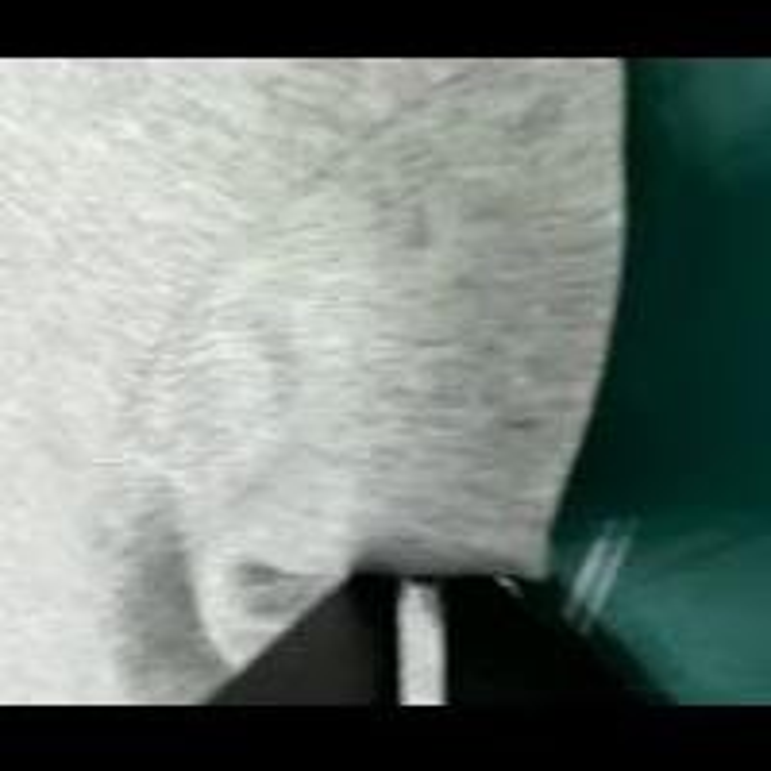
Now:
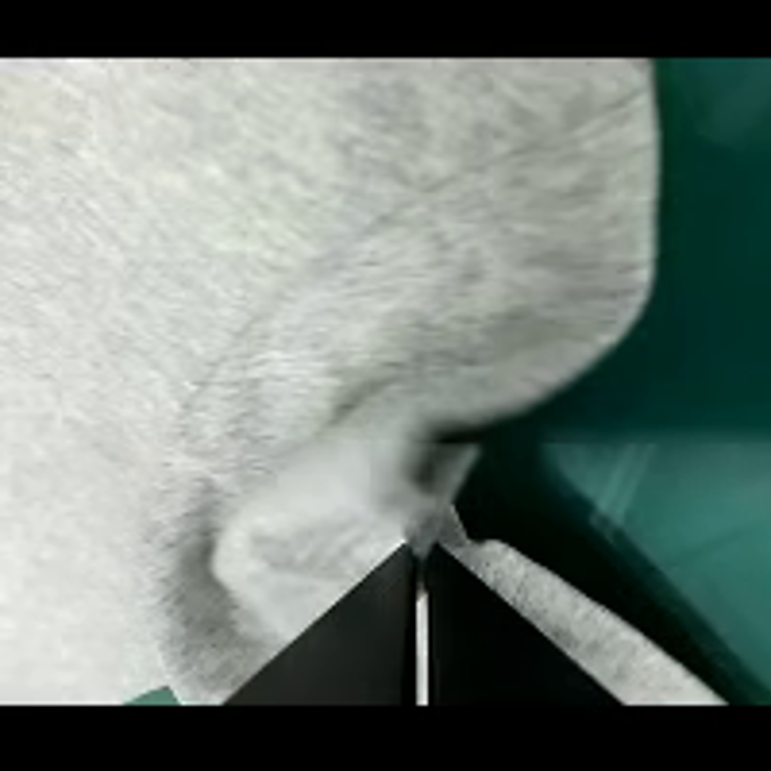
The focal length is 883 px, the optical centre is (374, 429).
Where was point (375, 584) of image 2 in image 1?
on the gripper
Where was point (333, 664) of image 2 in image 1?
on the gripper
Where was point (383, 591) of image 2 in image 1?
on the gripper
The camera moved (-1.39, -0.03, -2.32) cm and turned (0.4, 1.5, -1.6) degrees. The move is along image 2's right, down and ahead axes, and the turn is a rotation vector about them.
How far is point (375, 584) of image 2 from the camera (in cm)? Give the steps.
Match in image 1: it moves with the camera, so can't triangulate
Depth by eye ≈ 14.5 cm
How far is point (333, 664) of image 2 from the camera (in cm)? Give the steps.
Match in image 1: it moves with the camera, so can't triangulate
Depth by eye ≈ 11.5 cm
